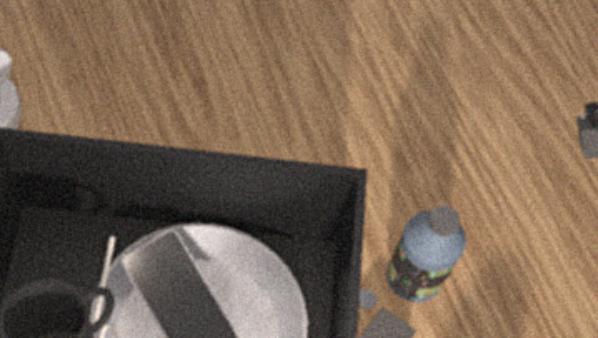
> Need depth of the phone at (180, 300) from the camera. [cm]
111.4
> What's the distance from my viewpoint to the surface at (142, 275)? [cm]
110.8
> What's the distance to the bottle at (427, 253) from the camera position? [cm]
109.4
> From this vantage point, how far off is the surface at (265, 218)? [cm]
117.3
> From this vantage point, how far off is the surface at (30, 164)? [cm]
110.0
